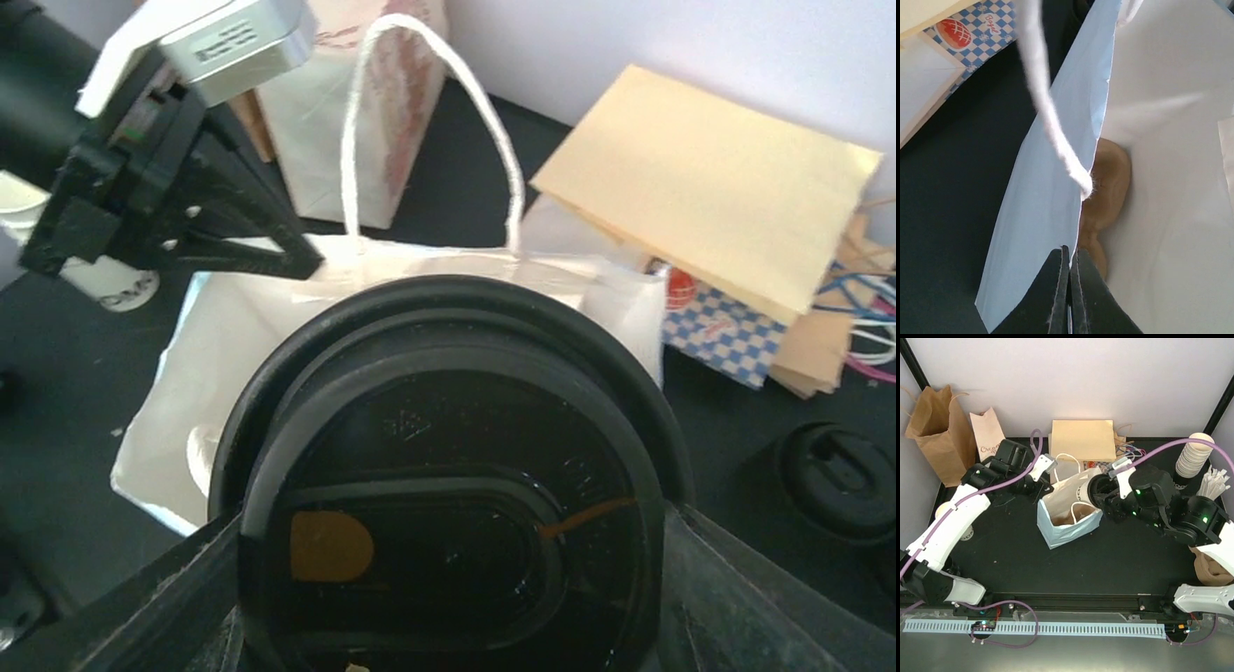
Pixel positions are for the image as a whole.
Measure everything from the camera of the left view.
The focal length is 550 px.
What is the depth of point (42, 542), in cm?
46.2
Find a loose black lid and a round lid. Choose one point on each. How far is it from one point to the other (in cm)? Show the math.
Loose black lid: at (845, 477), depth ≈ 37.6 cm
Round lid: at (448, 505), depth ≈ 8.7 cm
Gap across the image ≈ 28.7 cm
Depth gap = 37.6 - 8.7 = 28.9 cm
Total distance = √(gap across the image² + depth gap²) = √(28.7² + 28.9²) = 40.7 cm
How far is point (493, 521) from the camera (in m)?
0.088
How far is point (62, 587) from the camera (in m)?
0.442
